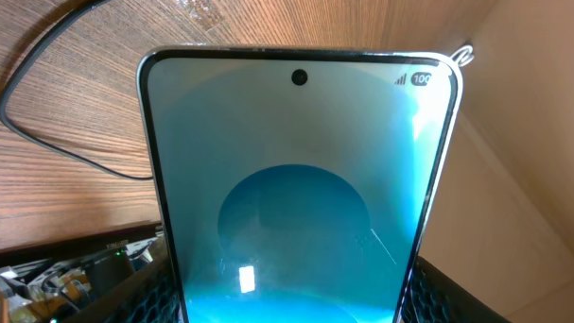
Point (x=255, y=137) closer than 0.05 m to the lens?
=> Nope.
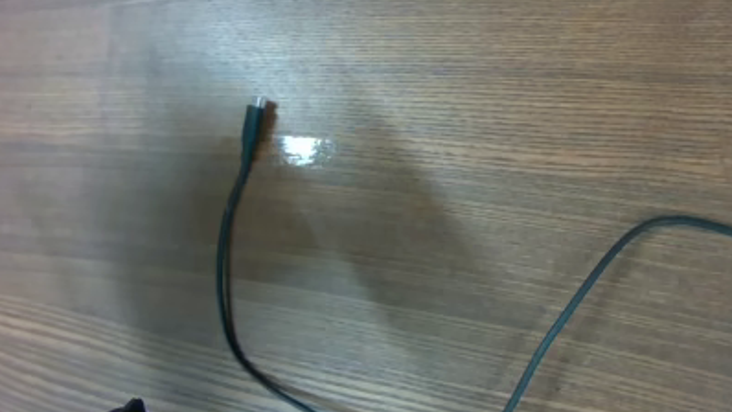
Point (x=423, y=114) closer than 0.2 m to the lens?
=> Nope.
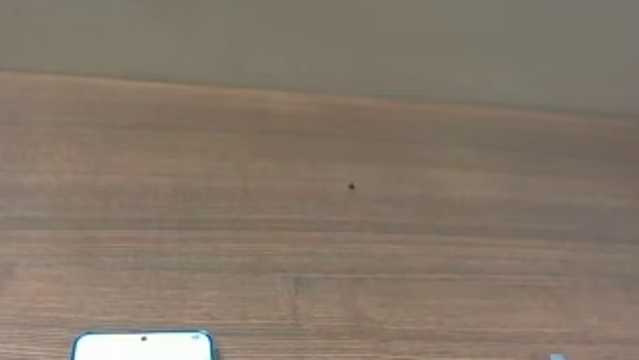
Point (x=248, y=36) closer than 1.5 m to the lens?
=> Yep.
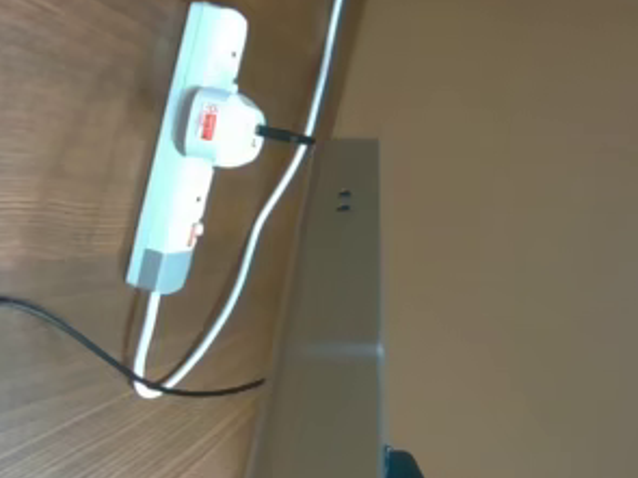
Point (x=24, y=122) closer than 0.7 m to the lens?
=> Yep.
